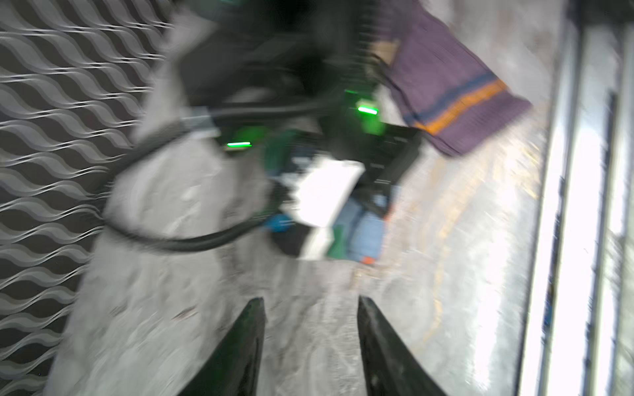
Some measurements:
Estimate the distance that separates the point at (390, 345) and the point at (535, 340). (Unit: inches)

9.8 in or so.

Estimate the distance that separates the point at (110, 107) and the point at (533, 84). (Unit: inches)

28.9 in or so.

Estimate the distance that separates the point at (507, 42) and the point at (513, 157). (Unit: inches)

5.4 in or so.

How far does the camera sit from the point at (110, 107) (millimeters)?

It's about 486 mm away.

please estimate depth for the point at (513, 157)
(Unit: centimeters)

Estimated at 24.6 cm.

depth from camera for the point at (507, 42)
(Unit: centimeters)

Around 27.1 cm.

